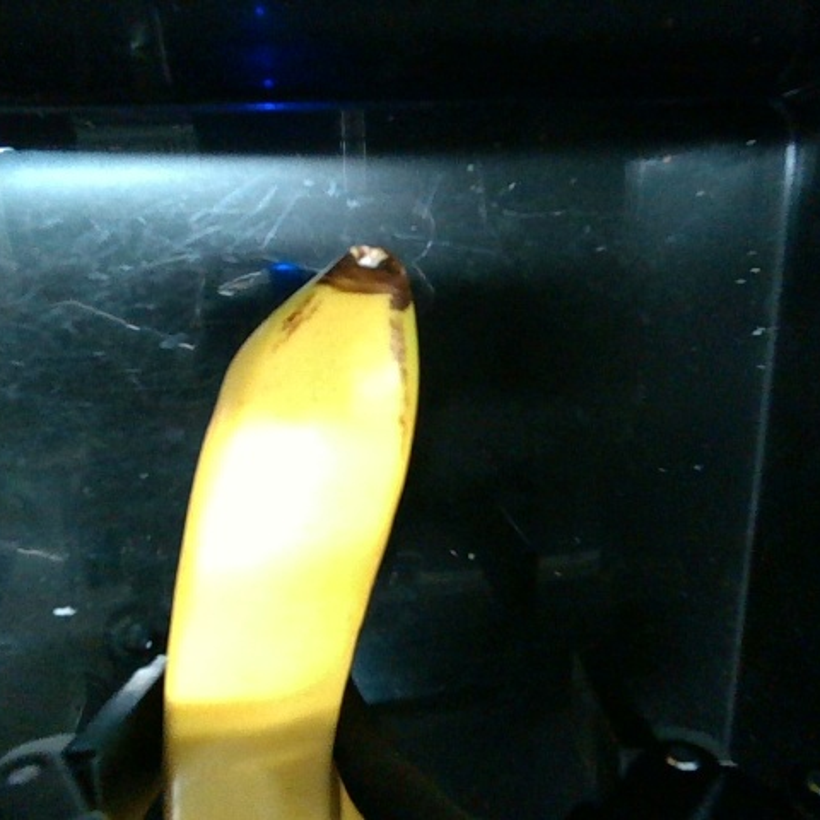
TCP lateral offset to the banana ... Left: 1 cm.
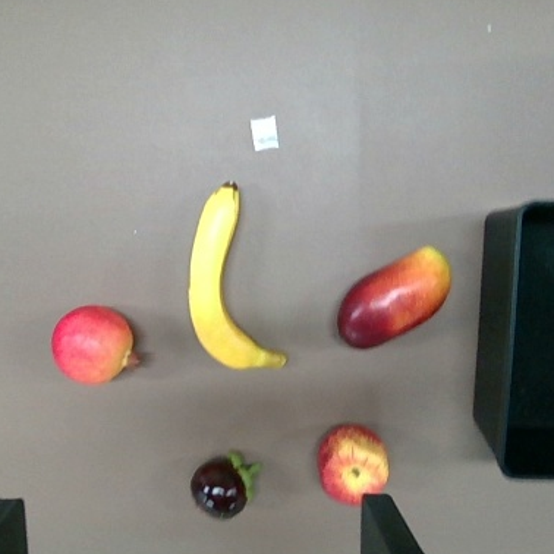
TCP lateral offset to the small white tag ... Right: 4 cm.
